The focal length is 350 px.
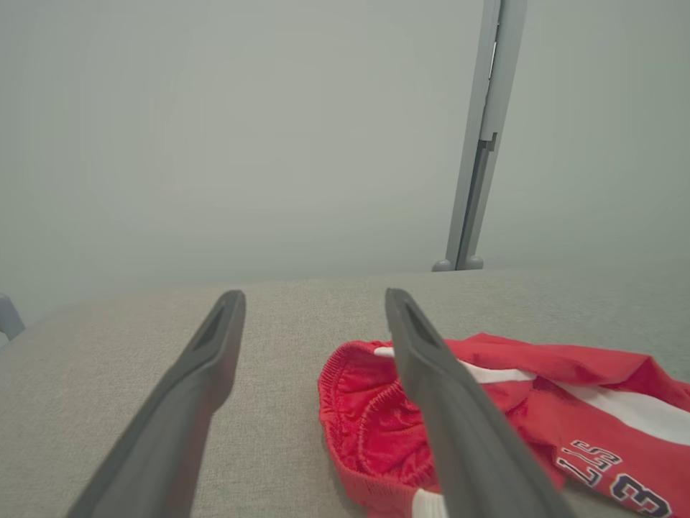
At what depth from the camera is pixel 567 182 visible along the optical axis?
0.765 metres

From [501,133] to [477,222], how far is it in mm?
184

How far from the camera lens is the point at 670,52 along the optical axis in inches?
26.28

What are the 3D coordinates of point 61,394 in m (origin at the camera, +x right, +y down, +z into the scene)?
(-0.249, 0.119, 0.283)

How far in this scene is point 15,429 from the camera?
0.823ft

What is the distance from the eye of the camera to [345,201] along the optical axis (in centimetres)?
71.6

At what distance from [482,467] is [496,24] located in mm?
755

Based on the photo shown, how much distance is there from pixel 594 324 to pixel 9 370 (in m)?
0.599

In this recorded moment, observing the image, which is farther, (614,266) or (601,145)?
(601,145)

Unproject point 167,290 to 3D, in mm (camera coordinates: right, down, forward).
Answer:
(-237, 41, 453)

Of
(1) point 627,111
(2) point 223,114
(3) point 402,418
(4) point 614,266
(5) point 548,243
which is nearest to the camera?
(3) point 402,418

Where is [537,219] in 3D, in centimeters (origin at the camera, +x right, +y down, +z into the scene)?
(42.4, -8.7, 79.9)

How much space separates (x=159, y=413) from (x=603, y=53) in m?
0.879

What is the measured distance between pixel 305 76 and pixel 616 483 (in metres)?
0.645

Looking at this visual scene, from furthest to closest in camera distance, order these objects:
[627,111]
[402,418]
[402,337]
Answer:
[627,111] → [402,418] → [402,337]

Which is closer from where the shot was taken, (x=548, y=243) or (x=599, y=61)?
(x=599, y=61)

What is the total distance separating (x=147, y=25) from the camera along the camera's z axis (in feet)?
1.759

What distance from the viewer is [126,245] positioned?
681 mm

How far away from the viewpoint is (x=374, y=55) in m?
0.611

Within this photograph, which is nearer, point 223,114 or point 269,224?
point 223,114

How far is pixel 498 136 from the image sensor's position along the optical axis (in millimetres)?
708

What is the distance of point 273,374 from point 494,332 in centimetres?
22.1

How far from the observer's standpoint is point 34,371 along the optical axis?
0.313 m
